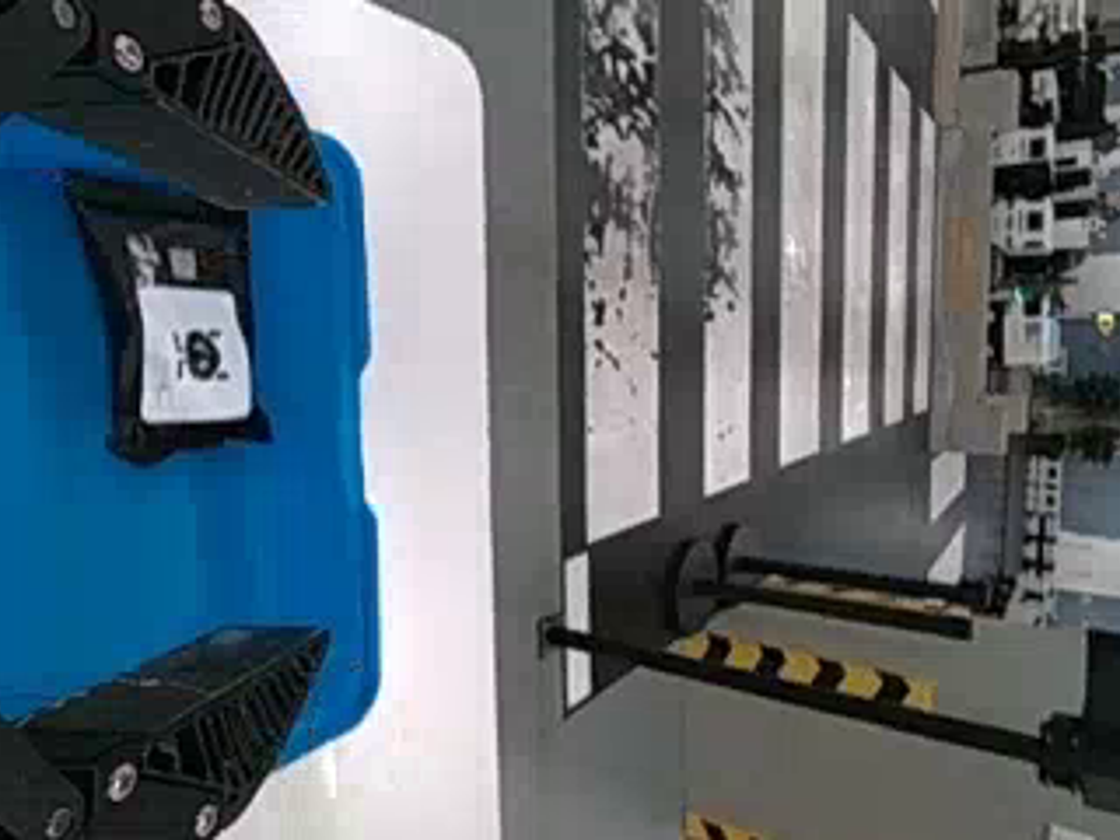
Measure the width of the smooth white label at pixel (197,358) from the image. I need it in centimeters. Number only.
5

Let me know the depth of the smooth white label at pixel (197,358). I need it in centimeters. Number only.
37

